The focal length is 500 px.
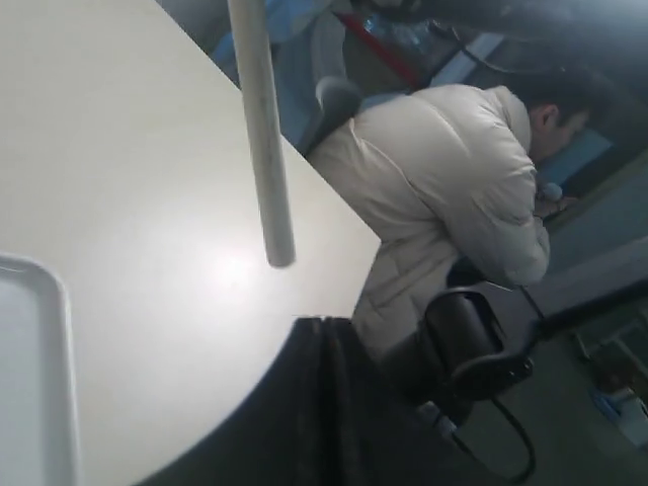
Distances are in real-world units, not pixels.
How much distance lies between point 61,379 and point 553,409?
319.7cm

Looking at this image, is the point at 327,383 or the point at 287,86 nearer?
the point at 327,383

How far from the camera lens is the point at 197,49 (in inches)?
35.60

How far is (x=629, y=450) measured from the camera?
3.45 m

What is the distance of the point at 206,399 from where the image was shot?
41.1cm

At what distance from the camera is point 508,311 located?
49.6 cm

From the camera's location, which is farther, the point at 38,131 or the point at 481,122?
the point at 481,122

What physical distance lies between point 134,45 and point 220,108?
0.15 m

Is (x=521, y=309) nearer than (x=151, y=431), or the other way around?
(x=151, y=431)

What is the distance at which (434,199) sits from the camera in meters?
1.06

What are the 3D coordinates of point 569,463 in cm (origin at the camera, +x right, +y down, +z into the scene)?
(128.4, 126.0, 261.2)

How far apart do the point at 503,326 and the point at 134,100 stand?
1.663ft

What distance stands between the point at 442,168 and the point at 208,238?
0.63m

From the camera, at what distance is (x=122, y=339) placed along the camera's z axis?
1.284ft

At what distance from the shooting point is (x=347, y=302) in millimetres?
687

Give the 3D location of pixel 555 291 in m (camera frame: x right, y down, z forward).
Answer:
(0.231, 0.070, 0.498)

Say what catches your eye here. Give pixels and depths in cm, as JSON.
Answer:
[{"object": "pale jacket", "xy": [446, 192], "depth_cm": 105.2}, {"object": "dark chair", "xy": [471, 338], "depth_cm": 47.4}]

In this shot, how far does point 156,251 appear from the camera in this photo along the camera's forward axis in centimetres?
48.2
